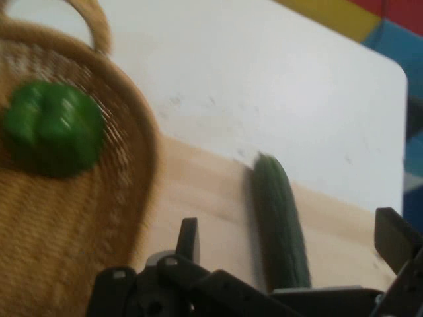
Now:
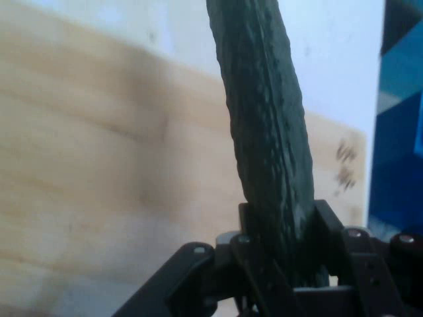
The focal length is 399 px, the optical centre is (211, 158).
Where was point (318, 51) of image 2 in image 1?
[360, 160]
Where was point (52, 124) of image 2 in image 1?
[189, 214]
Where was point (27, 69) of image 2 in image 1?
[174, 178]
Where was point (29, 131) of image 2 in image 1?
[176, 219]
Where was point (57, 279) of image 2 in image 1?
out of view
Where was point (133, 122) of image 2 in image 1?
[237, 213]
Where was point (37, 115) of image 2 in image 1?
[181, 209]
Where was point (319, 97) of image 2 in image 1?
[362, 195]
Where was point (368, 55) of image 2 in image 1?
[397, 162]
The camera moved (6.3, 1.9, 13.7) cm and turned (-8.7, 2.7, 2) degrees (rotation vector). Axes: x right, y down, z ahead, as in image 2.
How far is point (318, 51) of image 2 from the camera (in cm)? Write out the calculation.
In image 1: (360, 160)
Lens distortion: small
With the camera's turn undone = (360, 160) rotated by (8.7, -2.7, -2) degrees = (339, 95)
Disparity in y = 95 - 51 = 44 px
Pixels from centre = 95 - 158 = -63 px
Depth = (focal length · move down - pixels from centre · move ahead) / disparity = (399 · 1.9 - (-63) · 13.7) / 44 = (758.1 - (-863.1)) / 44 = 1621.2 / 44 = 36.8 cm
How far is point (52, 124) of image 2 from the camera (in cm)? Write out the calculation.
In image 1: (189, 214)
Lens distortion: small
With the camera's turn undone = (189, 214) rotated by (8.7, -2.7, -2) degrees = (171, 154)
Disparity in x = 171 - 52 = 119 px
Pixels from centre = 171 - 211 = -40 px
Depth = (focal length · move right - pixels from centre · move ahead) / disparity = (399 · 6.3 - (-40) · 13.7) / 119 = (2513.7 - (-548)) / 119 = 3061.7 / 119 = 25.7 cm
